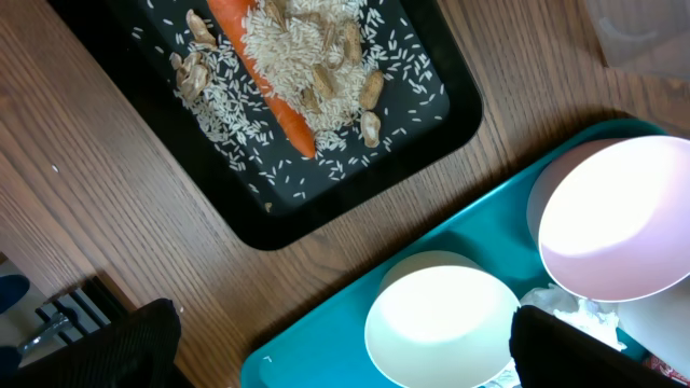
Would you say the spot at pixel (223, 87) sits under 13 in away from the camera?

yes

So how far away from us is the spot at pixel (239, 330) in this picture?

33.0 cm, roughly.

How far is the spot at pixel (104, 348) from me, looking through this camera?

I'd say 6.7 cm.

